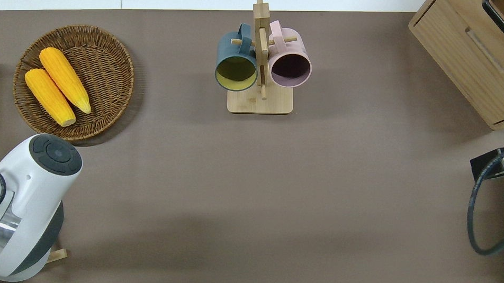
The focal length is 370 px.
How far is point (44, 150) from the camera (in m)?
0.469
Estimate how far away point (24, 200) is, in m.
0.443
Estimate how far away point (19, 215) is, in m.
0.437
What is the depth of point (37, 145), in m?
0.467
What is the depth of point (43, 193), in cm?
45.7
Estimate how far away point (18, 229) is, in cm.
43.3
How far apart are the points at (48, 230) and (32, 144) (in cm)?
11.2
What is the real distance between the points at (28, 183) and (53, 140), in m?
0.068
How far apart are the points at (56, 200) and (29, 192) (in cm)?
3.6
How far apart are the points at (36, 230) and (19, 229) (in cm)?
1.8
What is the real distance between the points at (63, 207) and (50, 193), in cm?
4.5
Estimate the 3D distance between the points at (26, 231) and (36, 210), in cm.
2.7
